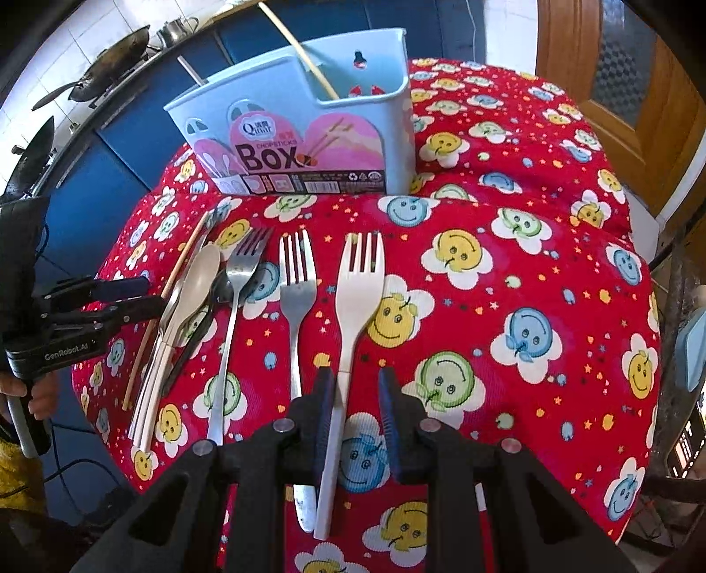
Query: Depth to the surface at (318, 351), please. Report lengths in millimetres. Roughly is fine. Return JSON.
Result: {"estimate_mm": 140}
Query: Depth to the surface at (344, 114), please. Report lengths in millimetres. Roughly is fine. Return JSON.
Result: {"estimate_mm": 127}
Query: Depth to the surface at (390, 518), please. Report lengths in millimetres. Roughly is fine. Return JSON.
Result: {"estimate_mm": 97}
Query: Depth to the surface at (172, 261), please. Report lengths in millimetres. Roughly is fine. Return JSON.
Result: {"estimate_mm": 204}
Query: Depth to the surface at (211, 302), please. Report lengths in millimetres. Roughly is fine. Return JSON.
Result: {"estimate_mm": 166}
Query: Depth to the surface at (166, 237), please. Report lengths in millimetres. Roughly is fine. Return JSON.
Result: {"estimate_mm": 226}
